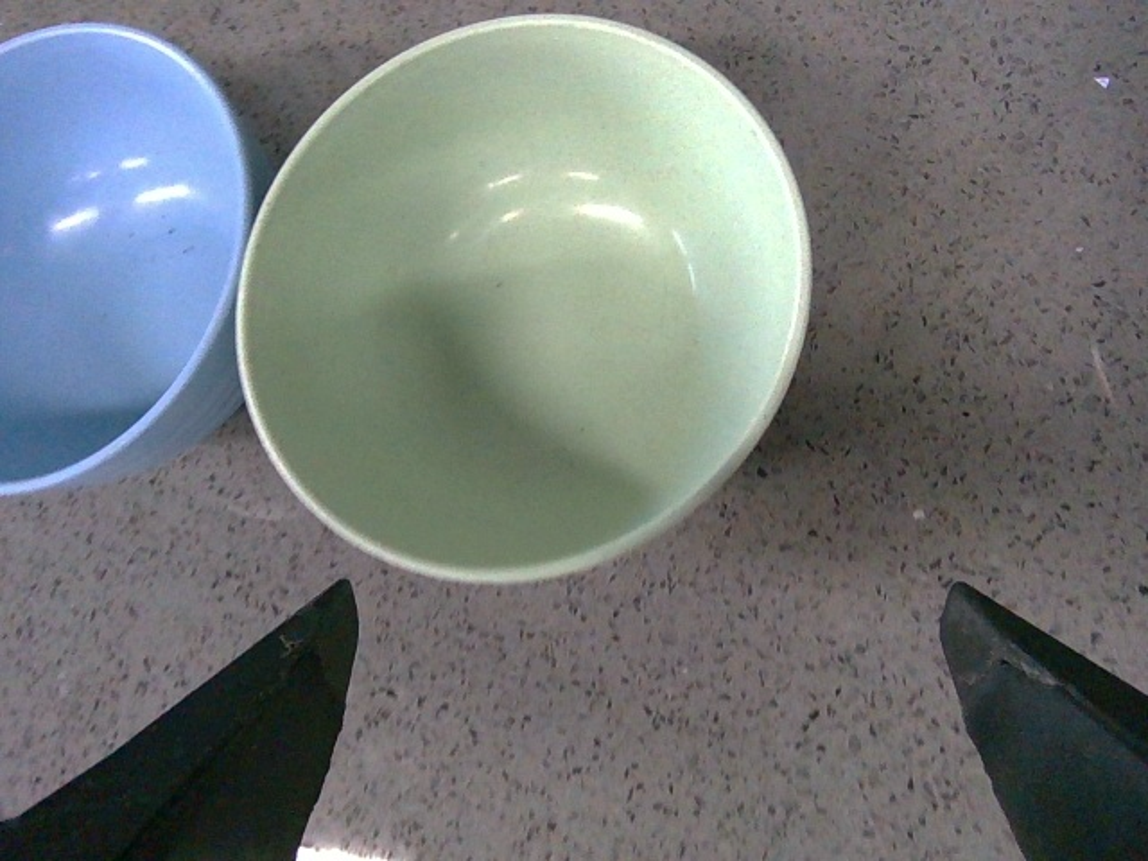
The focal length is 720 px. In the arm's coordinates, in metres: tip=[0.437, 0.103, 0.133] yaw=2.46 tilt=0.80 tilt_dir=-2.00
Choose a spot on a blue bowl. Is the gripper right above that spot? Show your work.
Blue bowl: pixel (133, 178)
Where the gripper would land: (688, 608)
Offset right in the picture ≈ -0.181 m
Offset up in the picture ≈ 0.139 m
Picture right, in the arm's axes = (cos(yaw), sin(yaw)) = (cos(2.46), sin(2.46)) = (-0.777, 0.630)
Picture up, in the arm's axes = (-sin(yaw), cos(yaw)) = (-0.630, -0.777)
Move = offset right × picture right + offset up × picture up = -0.181 × (-0.777, 0.630) + 0.139 × (-0.630, -0.777) = (0.053, -0.222) m
Target = tip + move = (0.437, 0.103) + (0.053, -0.222) = (0.490, -0.119) m
Distance to move = √(0.053² + (-0.222)²) = 0.228 m
Lined up (within 0.02 m)? 0.228 ≥ 0.02, so no
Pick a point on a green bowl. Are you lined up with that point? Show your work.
Green bowl: pixel (524, 287)
Where the gripper would land: (688, 608)
Offset right in the picture ≈ -0.047 m
Offset up in the picture ≈ 0.096 m
Picture right, in the arm's axes = (cos(yaw), sin(yaw)) = (cos(2.46), sin(2.46)) = (-0.777, 0.630)
Picture up, in the arm's axes = (-sin(yaw), cos(yaw)) = (-0.630, -0.777)
Move = offset right × picture right + offset up × picture up = -0.047 × (-0.777, 0.630) + 0.096 × (-0.630, -0.777) = (-0.024, -0.104) m
Target = tip + move = (0.437, 0.103) + (-0.024, -0.104) = (0.413, -0.001) m
Distance to move = √((-0.024)² + (-0.104)²) = 0.107 m
Lined up (within 0.02 m)? 0.107 ≥ 0.02, so no
